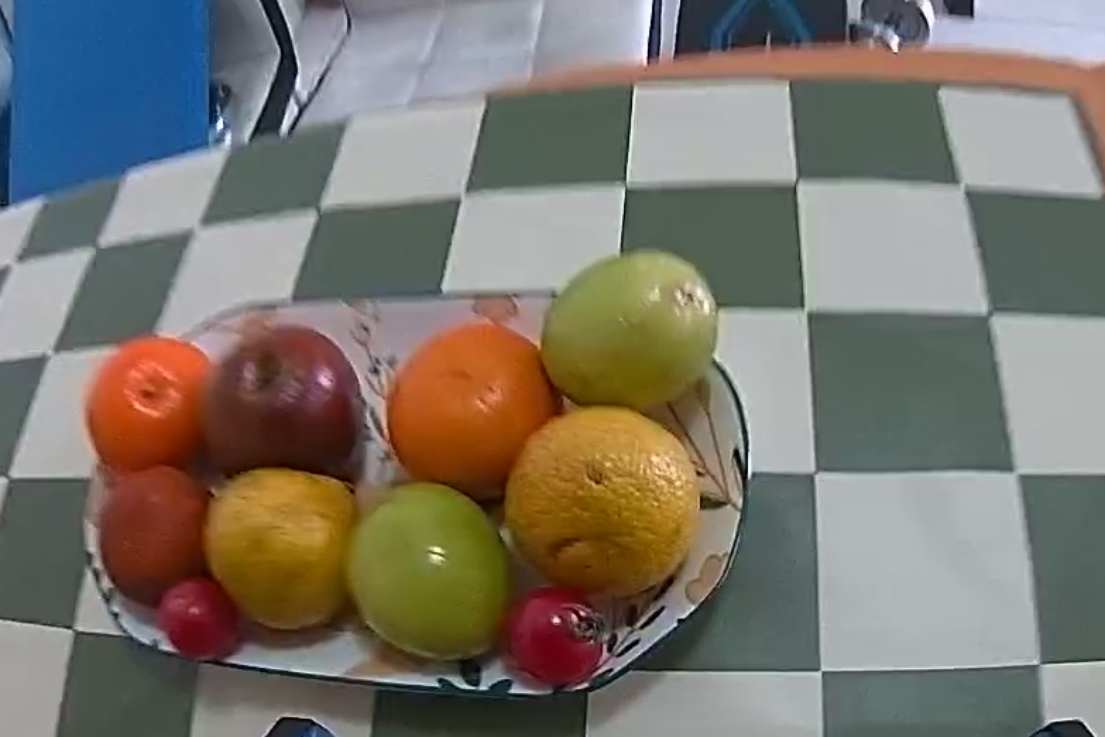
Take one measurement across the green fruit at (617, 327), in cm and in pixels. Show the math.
Physical size ≈ 5.8 cm
Endpoints: (544, 320), (716, 337)
Apparent size = sqrt((716 - 544)^2 + (337 - 320)^2) = 173 px
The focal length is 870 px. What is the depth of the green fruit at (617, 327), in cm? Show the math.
Depth = focal length * physical size / apparent size = 870 * 5.8 / 173 = 29.2 cm
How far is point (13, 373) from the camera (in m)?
0.385
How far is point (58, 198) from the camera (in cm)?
44.4
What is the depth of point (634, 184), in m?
0.393
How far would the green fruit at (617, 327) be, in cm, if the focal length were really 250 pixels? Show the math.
Depth = focal length * physical size / apparent size = 250 * 5.8 / 173 = 8.4 cm
